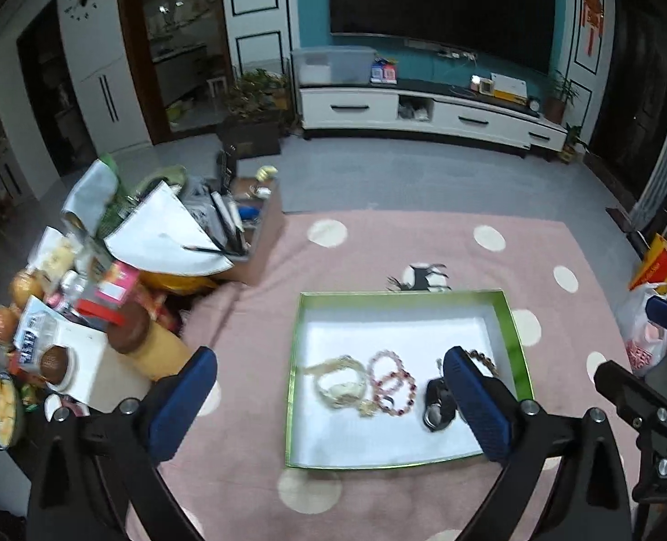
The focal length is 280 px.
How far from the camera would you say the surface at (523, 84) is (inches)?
about 55.1 in

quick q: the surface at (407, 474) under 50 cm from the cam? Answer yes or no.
yes

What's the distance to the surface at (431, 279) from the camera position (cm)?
about 43.8 cm

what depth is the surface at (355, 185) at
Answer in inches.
about 54.0 in

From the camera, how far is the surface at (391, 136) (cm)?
about 169.7 cm

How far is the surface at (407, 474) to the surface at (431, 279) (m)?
about 0.299 m

